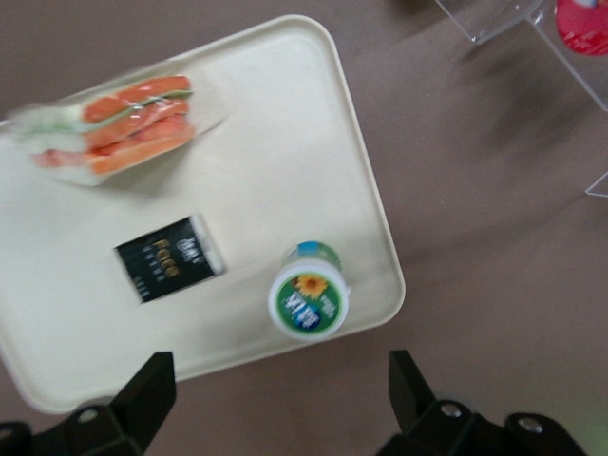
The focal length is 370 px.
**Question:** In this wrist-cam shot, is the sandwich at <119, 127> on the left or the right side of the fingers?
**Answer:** I'm going with left.

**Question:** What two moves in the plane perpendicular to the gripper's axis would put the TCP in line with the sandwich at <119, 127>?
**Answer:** It's 112 mm left and 107 mm up.

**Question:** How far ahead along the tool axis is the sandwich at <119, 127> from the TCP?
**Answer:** 91 mm forward.

